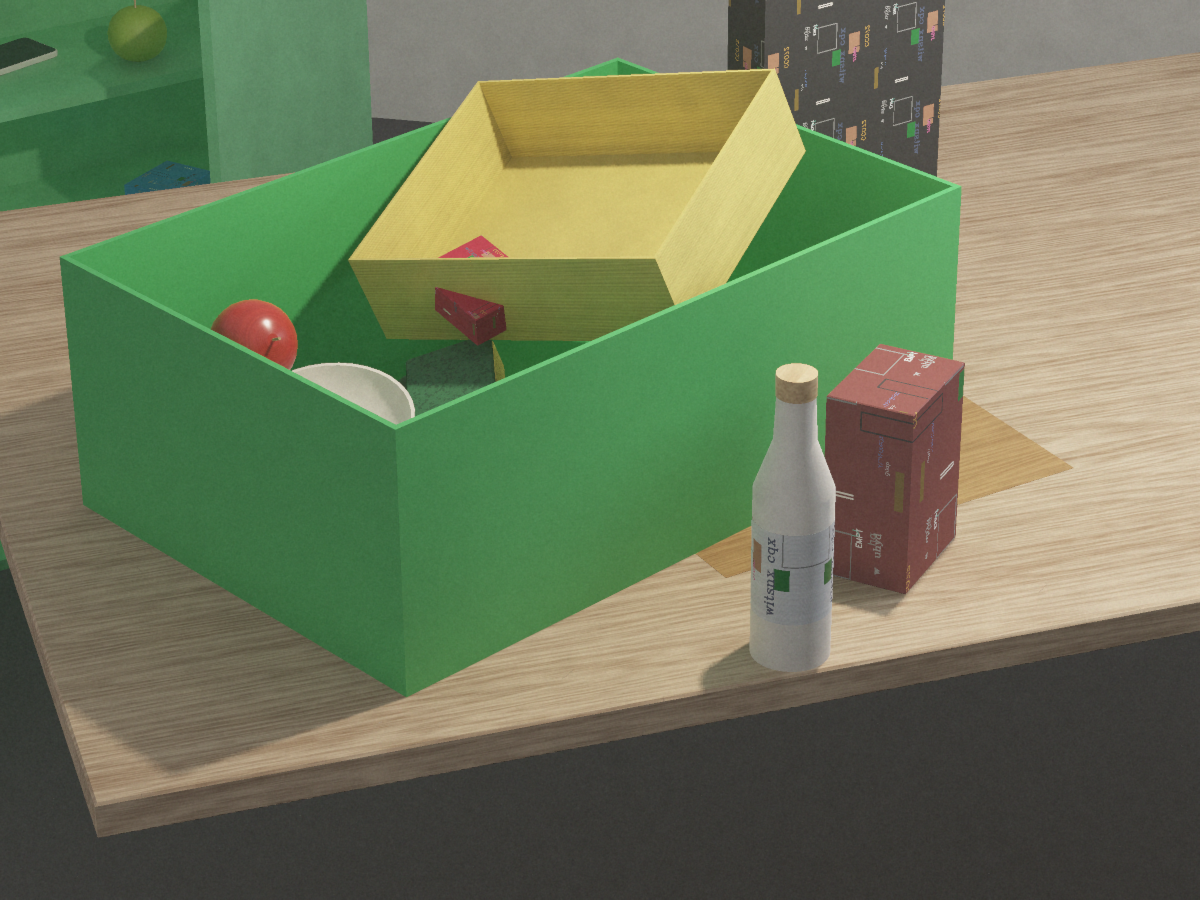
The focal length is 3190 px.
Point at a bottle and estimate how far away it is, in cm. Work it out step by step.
Location: (792, 534)
Endpoints: (752, 516), (834, 518)
Apparent size = √((834 − 752)² + (518 − 516)²) = 82 px
Actual size ≈ 5.9 cm
Depth = focal length × actual size / apparent size = 3190 × 5.9 / 82 = 229.5 cm
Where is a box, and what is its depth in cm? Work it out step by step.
Location: (894, 465)
Endpoints: (884, 588), (897, 348)
Apparent size = √((897 − 884)² + (588 − 348)²) = 240 px
Actual size ≈ 18.4 cm
Depth = focal length × actual size / apparent size = 3190 × 18.4 / 240 = 244.6 cm
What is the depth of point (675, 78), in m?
2.59
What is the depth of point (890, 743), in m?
3.68
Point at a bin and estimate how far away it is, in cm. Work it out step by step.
Location: (582, 201)
Endpoints: (379, 217), (775, 200)
Apparent size = √((775 − 379)² + (217 − 200)²) = 396 px
Actual size ≈ 32.2 cm
Depth = focal length × actual size / apparent size = 3190 × 32.2 / 396 = 259.4 cm
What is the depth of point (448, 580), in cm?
230.1
